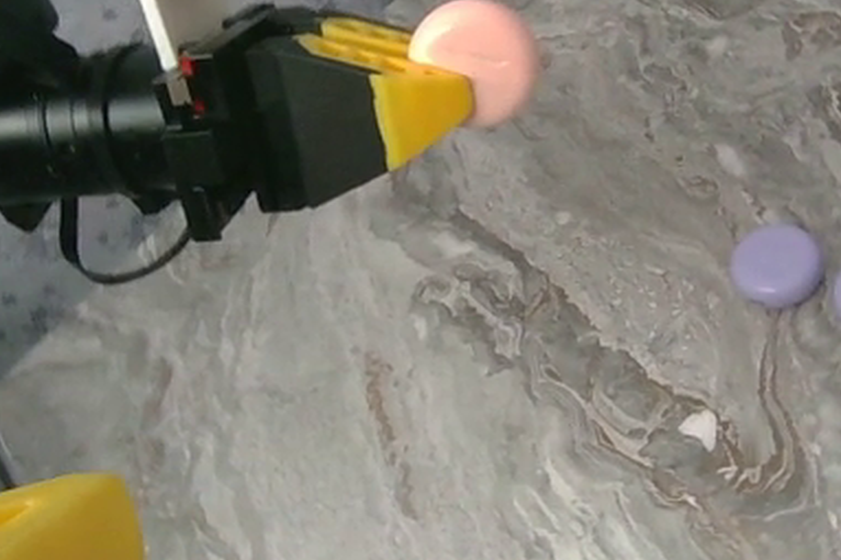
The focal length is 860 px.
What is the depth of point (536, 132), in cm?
63.3
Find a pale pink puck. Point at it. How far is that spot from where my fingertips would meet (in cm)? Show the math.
Where the fingertips would meet: pixel (559, 505), depth ≈ 9.3 cm
Pale pink puck: pixel (475, 38), depth ≈ 31.1 cm
Ahead = object depth - fingertip depth = 31.1 - 9.3 = 21.8 cm
Right of the fingertips ≈ -2.8 cm
Down from the fingertips ≈ -8.7 cm
Distance = √(ahead² + right² + down²) = √(21.8² + (-2.8)² + (-8.7)²) = 23.6 cm
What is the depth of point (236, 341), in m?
0.613
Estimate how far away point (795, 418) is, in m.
0.418
